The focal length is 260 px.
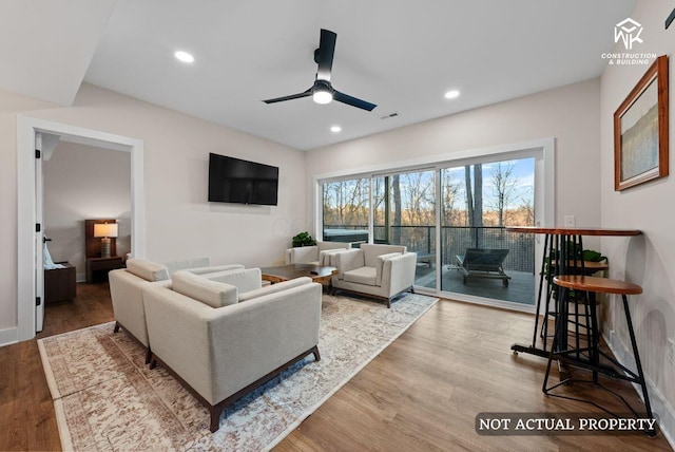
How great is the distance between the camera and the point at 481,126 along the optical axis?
3547mm

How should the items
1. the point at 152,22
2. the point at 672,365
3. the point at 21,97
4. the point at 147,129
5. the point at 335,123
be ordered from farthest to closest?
the point at 335,123, the point at 147,129, the point at 21,97, the point at 152,22, the point at 672,365

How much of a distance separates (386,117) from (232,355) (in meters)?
3.65

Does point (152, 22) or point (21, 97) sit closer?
point (152, 22)

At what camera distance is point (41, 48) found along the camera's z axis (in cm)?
193

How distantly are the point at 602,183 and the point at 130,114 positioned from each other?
5475 mm

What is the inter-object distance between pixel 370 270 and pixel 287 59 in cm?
291

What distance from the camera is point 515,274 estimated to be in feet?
11.5

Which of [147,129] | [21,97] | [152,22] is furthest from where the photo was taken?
[147,129]

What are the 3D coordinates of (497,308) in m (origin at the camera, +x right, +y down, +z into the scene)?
(2.12, 1.10, 3.44)

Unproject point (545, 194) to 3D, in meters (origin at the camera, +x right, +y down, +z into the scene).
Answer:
(2.51, -0.38, 3.12)

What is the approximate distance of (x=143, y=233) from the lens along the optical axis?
331cm

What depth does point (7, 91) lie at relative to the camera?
8.11ft

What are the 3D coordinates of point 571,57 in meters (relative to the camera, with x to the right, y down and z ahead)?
(2.24, -1.61, 2.48)

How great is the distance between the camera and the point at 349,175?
5.02 m

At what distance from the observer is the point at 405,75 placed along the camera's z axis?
110 inches

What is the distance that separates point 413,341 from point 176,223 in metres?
3.43

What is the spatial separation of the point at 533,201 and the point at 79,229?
790cm

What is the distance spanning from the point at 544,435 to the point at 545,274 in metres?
1.51

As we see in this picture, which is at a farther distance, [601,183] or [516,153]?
[516,153]

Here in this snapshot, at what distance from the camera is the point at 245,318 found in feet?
4.99

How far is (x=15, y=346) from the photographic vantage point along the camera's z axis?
2422 mm

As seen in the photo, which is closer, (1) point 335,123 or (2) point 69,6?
(2) point 69,6
